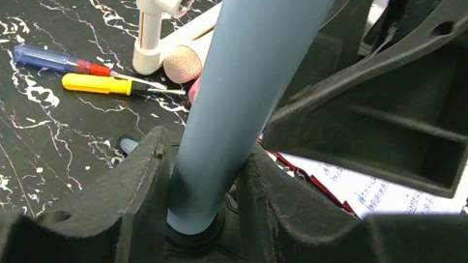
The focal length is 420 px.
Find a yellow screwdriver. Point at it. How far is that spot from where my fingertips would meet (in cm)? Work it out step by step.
Where the fingertips would meet: at (203, 137), depth ≈ 14.9 cm
Yellow screwdriver: at (79, 82), depth ≈ 50.0 cm
Forward = object depth - fingertip depth = 50.0 - 14.9 = 35.1 cm
Right of the fingertips ≈ -15.3 cm
Down from the fingertips ≈ -2.3 cm
Total distance = √(forward² + right² + down²) = √(35.1² + (-15.3)² + (-2.3)²) = 38.4 cm
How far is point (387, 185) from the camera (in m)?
0.514
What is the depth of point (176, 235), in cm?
14.1
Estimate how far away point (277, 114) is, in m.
0.153
